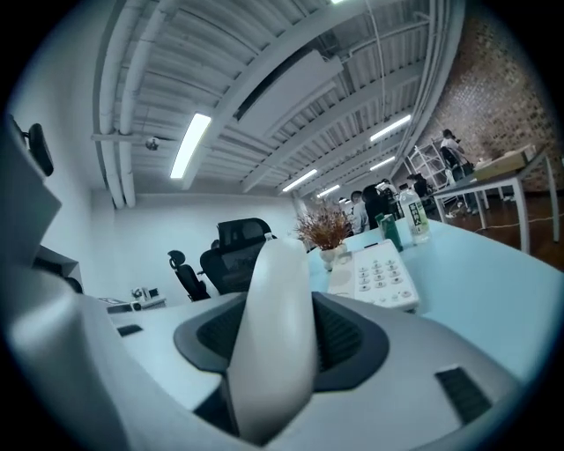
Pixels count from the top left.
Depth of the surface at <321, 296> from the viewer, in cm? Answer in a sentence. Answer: It's 9 centimetres away.
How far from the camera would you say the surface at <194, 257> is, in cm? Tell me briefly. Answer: Maybe 230 centimetres.
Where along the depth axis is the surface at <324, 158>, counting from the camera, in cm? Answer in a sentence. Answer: The camera is 367 centimetres from the surface at <324, 158>.
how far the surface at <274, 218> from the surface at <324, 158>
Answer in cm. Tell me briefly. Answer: Just about 240 centimetres.
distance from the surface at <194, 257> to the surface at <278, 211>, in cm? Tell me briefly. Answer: Estimated: 281 centimetres.
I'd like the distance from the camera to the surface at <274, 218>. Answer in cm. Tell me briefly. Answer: Around 414 centimetres.
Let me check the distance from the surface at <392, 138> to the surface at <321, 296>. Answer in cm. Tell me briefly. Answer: Somewhere around 560 centimetres.
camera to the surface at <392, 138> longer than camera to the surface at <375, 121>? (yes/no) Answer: yes
